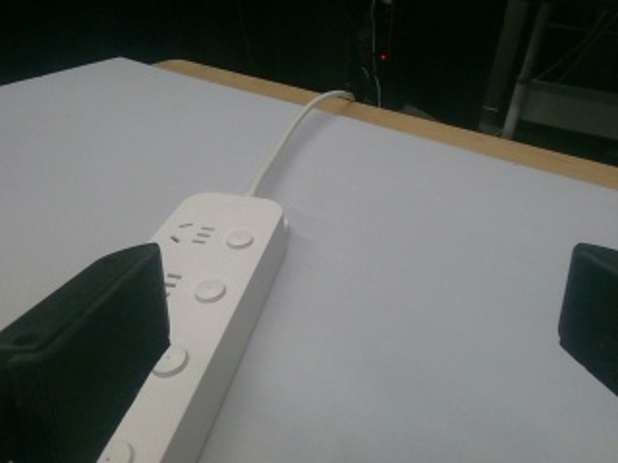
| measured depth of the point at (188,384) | 17 cm. |
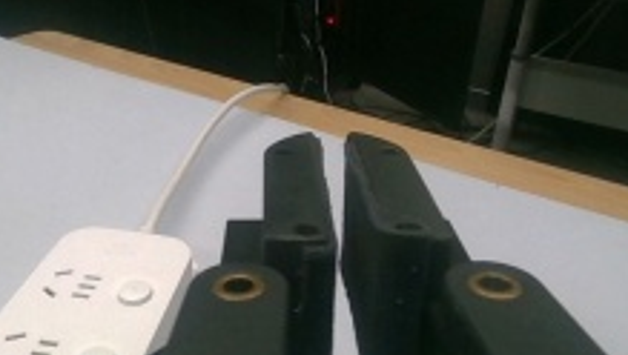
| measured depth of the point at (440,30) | 205 cm. |
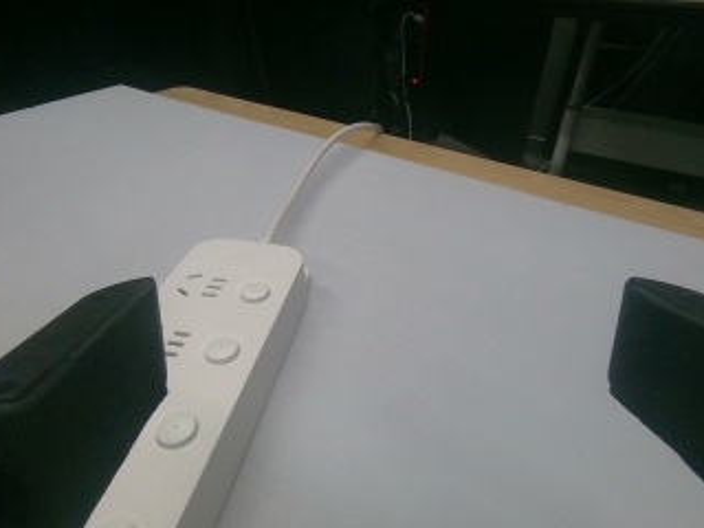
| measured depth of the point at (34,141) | 49 cm. |
